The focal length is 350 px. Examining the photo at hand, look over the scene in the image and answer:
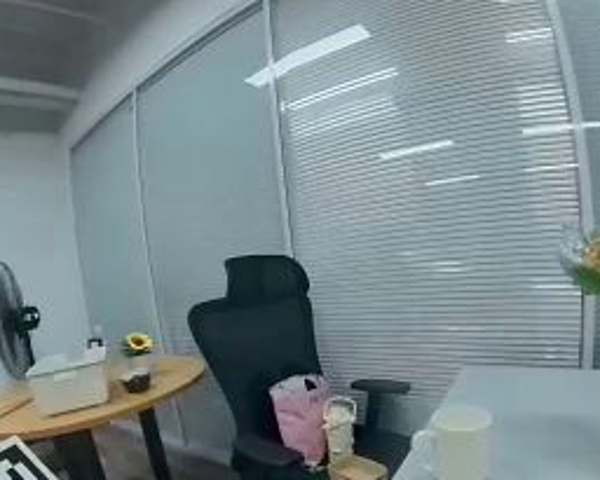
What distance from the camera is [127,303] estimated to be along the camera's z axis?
91.70 inches

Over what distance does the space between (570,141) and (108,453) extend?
10.360 ft

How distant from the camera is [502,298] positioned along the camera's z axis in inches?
40.34

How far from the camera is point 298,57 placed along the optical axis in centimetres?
152.7

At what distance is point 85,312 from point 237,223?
6.524 feet

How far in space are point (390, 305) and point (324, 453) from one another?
1.896 ft

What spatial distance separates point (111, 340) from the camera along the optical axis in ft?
8.315

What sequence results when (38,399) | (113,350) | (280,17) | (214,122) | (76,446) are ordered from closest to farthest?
(38,399)
(76,446)
(280,17)
(214,122)
(113,350)

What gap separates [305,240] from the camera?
1479 mm

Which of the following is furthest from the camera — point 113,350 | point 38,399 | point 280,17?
point 113,350

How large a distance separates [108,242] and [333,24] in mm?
2009

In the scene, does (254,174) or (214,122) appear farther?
(214,122)

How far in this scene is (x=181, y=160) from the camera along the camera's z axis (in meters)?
1.959

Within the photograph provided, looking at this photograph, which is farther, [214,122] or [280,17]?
[214,122]

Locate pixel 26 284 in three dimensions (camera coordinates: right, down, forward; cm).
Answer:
(-220.0, 23.2, 255.0)

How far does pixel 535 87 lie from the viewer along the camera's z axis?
39.13 inches

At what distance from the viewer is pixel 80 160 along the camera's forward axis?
9.145 ft

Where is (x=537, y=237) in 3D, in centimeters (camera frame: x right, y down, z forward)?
(73.0, -4.2, 97.4)

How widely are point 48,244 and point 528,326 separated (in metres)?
3.344

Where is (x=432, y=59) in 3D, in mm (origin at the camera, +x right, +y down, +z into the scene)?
(439, -653, 1193)

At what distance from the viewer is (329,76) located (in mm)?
1435

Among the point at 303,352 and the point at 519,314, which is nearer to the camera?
the point at 519,314

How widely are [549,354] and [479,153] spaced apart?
697 mm
